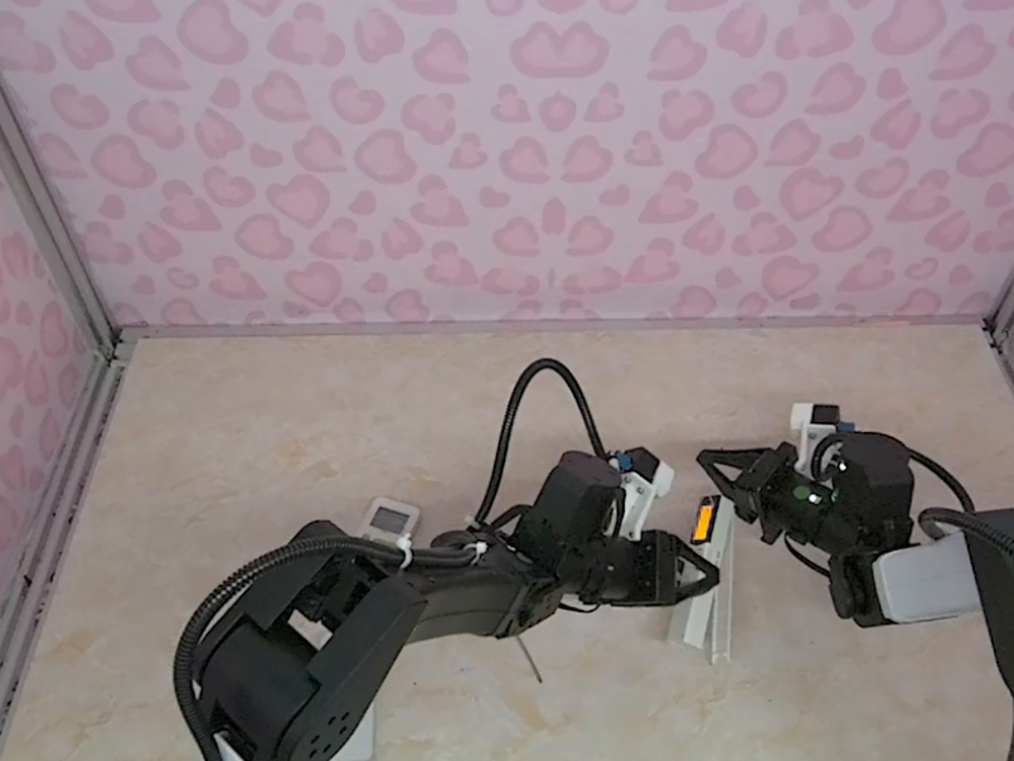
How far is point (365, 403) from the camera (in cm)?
115.7
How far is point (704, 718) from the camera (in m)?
0.902
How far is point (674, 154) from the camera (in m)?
1.073
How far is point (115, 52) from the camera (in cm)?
96.9
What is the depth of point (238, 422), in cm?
114.1
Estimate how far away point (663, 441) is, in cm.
111.9
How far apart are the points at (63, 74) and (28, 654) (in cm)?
59.9
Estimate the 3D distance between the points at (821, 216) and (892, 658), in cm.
52.1
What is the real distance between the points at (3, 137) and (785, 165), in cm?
86.0
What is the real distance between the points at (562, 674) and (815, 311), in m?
0.627
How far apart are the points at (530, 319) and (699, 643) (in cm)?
52.4
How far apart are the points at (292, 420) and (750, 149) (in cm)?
62.2
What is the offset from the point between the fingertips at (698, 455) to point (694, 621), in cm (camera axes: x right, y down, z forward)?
-2.4, 15.3, -10.0
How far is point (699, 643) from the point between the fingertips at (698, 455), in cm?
20.2
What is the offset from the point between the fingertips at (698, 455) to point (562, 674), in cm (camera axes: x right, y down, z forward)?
-14.7, 21.3, -6.4
